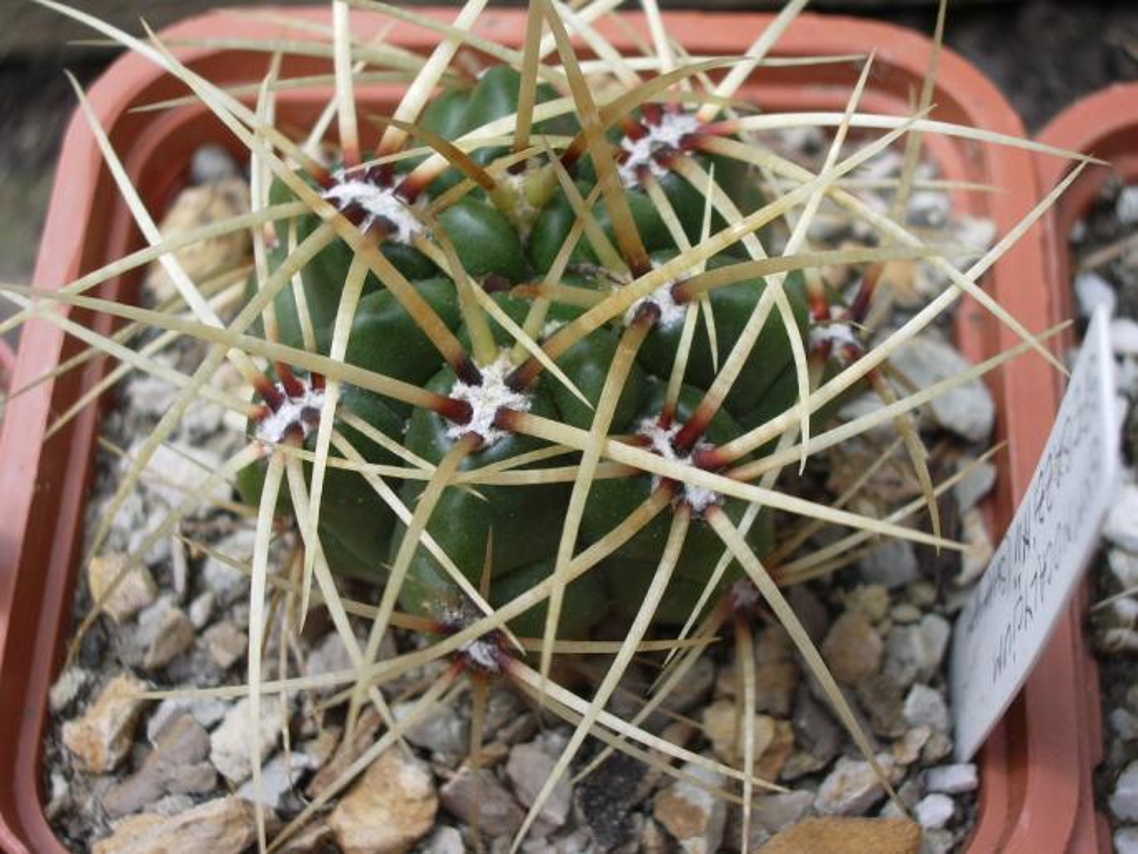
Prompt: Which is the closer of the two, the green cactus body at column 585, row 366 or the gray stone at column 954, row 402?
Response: Comparing how far the green cactus body at column 585, row 366 and the gray stone at column 954, row 402 are from the camera, the nearer is the green cactus body.

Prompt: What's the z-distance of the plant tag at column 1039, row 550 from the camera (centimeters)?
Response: From where the picture was taken, the plant tag at column 1039, row 550 is about 15 cm away.

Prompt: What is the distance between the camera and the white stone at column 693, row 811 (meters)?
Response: The camera sees the white stone at column 693, row 811 at a depth of 0.17 m.

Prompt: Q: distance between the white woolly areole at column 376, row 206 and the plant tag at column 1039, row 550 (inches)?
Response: In the real scene, the white woolly areole at column 376, row 206 and the plant tag at column 1039, row 550 are separated by 2 in, point to point.

